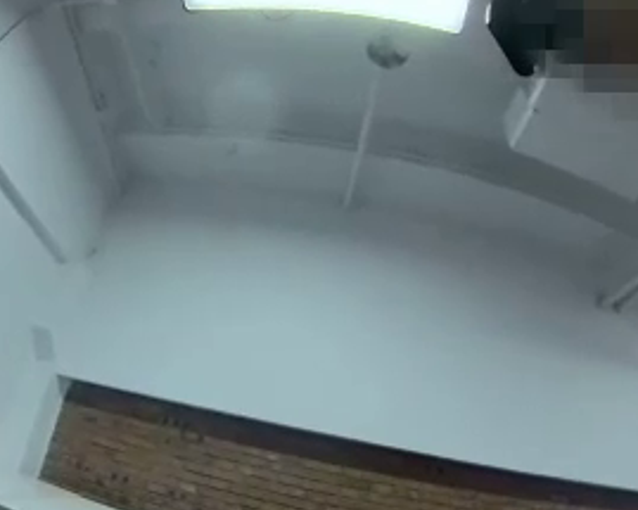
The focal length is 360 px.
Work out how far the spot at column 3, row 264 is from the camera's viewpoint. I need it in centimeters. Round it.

roughly 126 cm

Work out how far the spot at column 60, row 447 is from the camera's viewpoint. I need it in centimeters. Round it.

roughly 135 cm

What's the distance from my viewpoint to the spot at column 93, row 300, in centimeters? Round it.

roughly 177 cm

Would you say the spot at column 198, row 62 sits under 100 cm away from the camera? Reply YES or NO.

NO

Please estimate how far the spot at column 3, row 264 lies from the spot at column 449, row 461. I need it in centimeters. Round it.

roughly 240 cm

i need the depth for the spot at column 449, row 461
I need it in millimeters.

roughly 1682 mm

